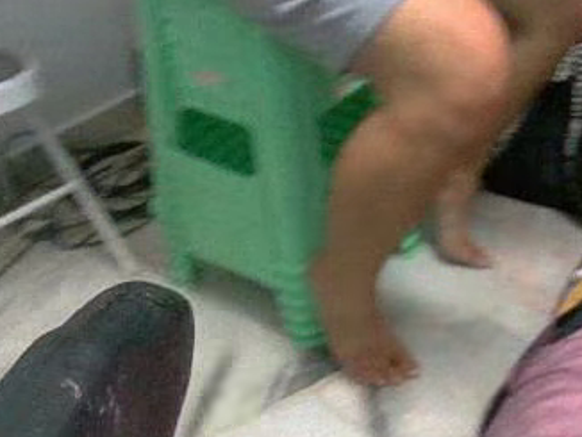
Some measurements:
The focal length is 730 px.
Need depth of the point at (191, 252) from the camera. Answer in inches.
The point at (191, 252) sits about 46.3 in away.
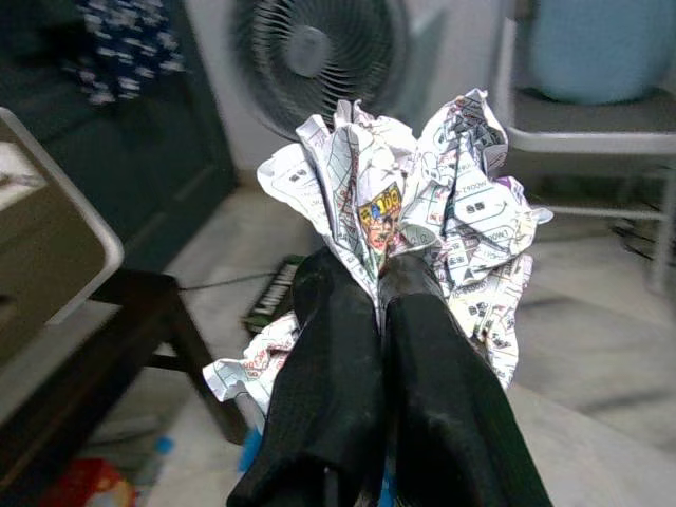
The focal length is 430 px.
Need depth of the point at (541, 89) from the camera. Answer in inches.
The point at (541, 89) sits about 39.3 in away.
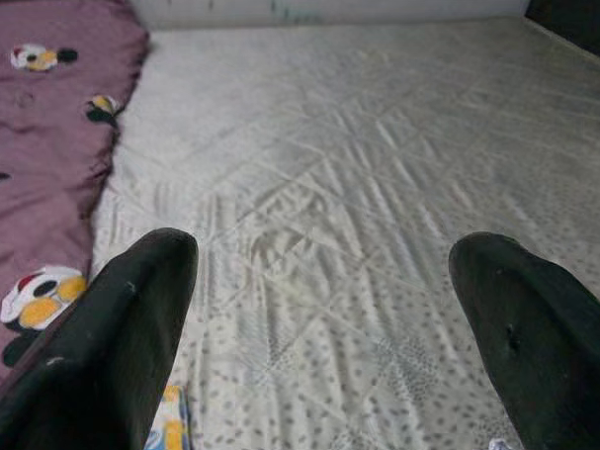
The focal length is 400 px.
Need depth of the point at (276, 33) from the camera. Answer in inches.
The point at (276, 33) sits about 45.8 in away.
